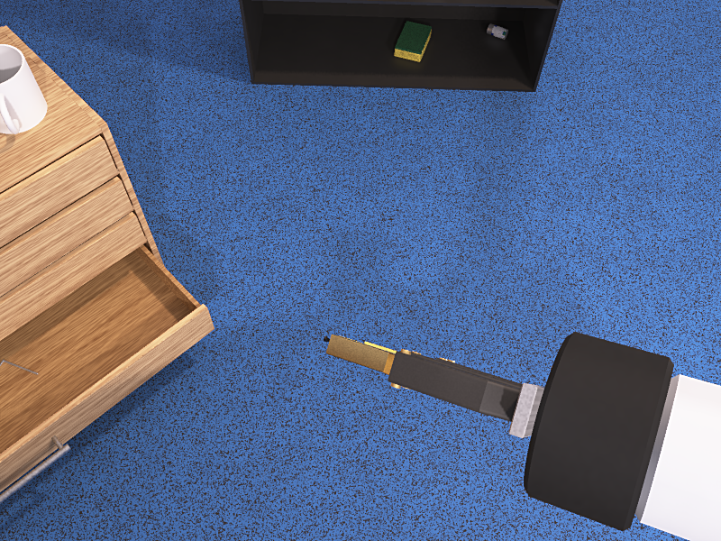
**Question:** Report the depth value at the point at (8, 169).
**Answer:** 1.00 meters.

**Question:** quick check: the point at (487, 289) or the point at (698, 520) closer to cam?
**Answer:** The point at (698, 520).

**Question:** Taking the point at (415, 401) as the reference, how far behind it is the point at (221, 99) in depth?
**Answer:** 0.41 meters.

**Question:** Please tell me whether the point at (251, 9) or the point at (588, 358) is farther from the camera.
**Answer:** The point at (251, 9).

